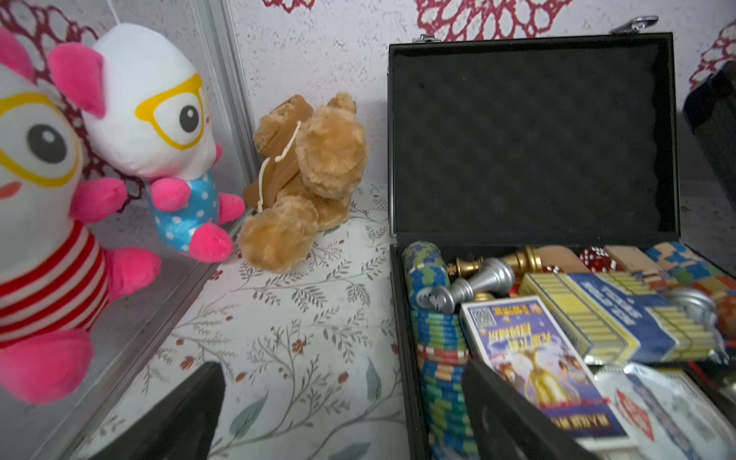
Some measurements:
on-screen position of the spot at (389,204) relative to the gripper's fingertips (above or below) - above
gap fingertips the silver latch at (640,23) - 43.9 centimetres
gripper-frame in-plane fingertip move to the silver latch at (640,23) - right by 31.0 centimetres and up by 14.6 centimetres
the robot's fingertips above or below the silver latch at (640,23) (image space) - below
